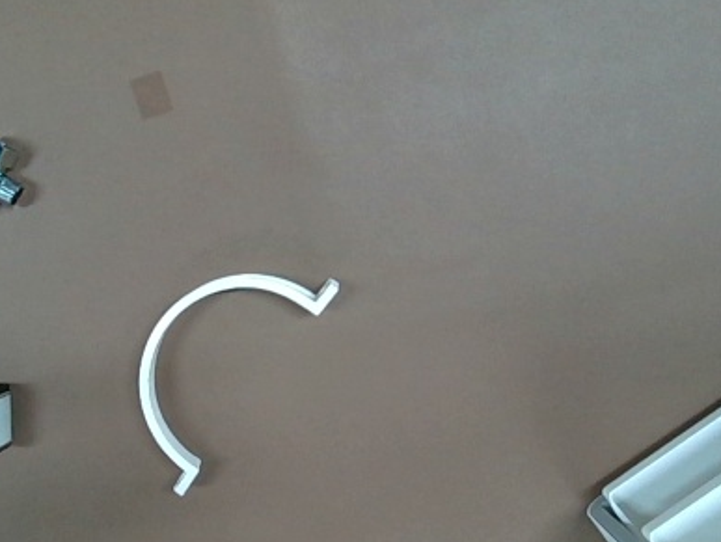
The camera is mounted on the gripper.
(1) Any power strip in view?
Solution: Nope.
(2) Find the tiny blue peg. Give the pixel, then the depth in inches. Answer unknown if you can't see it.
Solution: unknown
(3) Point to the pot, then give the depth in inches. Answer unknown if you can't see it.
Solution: unknown
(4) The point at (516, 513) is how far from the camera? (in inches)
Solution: 22.5
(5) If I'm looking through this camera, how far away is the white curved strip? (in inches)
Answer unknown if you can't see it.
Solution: 20.5
